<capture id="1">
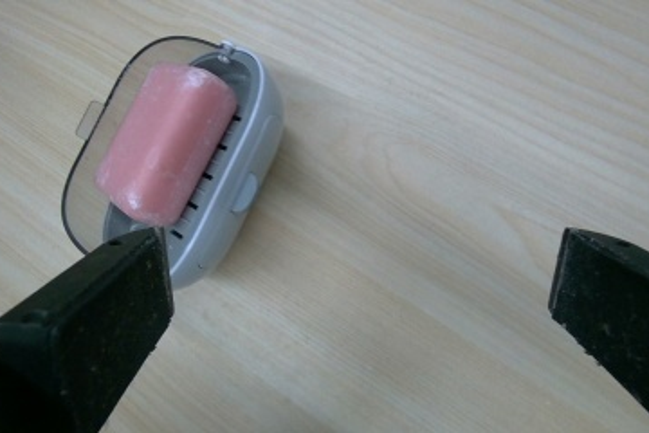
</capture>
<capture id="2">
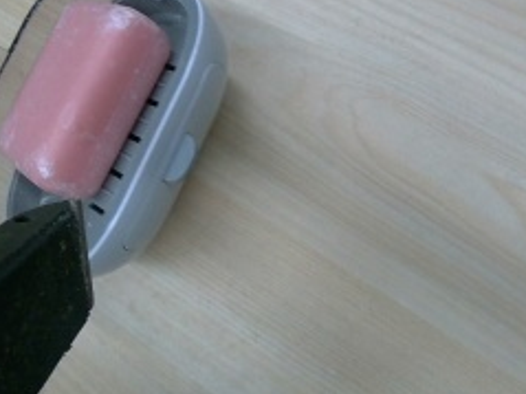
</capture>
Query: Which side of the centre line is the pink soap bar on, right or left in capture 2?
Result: left
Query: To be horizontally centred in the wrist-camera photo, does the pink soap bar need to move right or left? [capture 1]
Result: right
